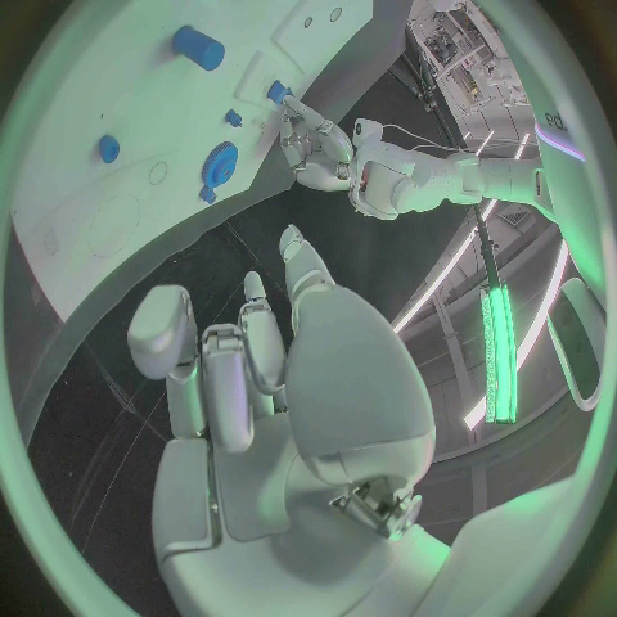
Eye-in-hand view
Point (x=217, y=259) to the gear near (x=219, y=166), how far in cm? about 70.1 centimeters
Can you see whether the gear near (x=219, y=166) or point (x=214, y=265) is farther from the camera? point (x=214, y=265)
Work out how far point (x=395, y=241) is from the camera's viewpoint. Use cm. about 94.5 centimeters
